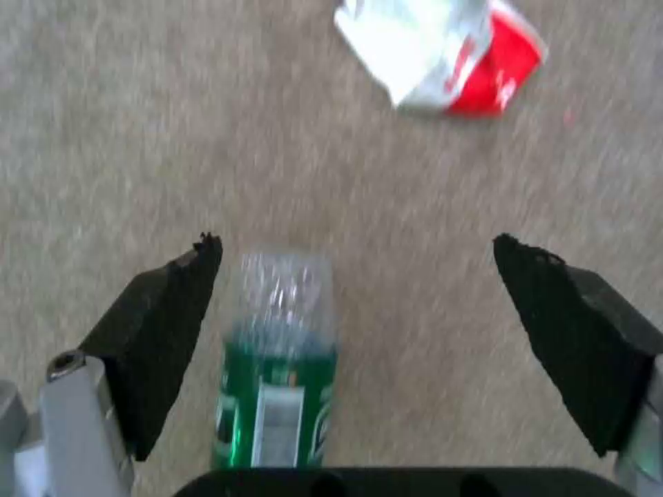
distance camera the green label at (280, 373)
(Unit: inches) 6.1 inches
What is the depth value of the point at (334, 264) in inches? 8.7 inches
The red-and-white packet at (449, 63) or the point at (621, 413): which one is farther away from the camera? the red-and-white packet at (449, 63)
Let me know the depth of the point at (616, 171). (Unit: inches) 9.6 inches
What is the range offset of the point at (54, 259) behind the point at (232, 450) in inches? 2.2 inches
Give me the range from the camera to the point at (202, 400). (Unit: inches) 8.1 inches
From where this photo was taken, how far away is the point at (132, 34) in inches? 8.9 inches
